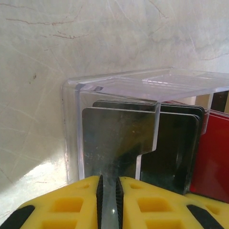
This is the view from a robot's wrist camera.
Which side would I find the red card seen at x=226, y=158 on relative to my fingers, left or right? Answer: right
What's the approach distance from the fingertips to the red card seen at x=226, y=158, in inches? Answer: approx. 0.2 in
